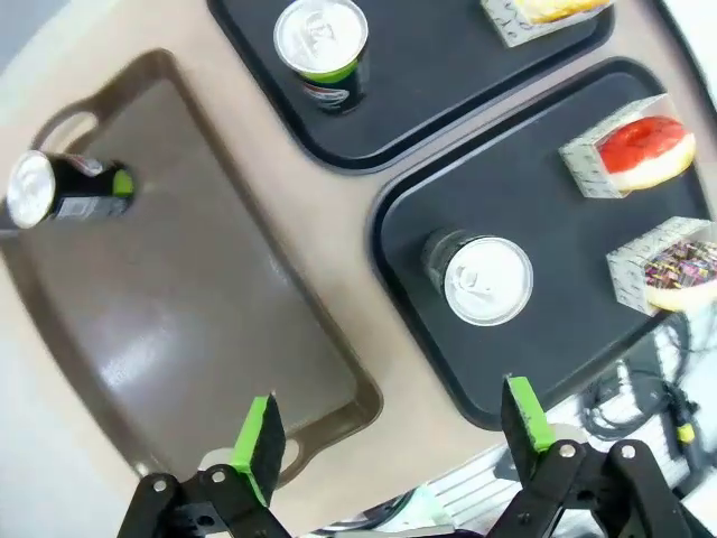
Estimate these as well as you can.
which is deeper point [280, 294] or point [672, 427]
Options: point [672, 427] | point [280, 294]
point [672, 427]
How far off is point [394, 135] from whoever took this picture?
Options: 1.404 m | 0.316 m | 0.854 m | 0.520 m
0.316 m
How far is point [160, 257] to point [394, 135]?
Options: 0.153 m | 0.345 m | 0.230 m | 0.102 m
0.230 m
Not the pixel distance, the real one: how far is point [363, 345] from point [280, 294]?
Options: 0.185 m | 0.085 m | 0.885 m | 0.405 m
0.085 m
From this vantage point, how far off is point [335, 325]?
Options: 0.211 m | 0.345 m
0.345 m
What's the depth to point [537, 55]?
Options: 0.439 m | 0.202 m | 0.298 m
0.298 m
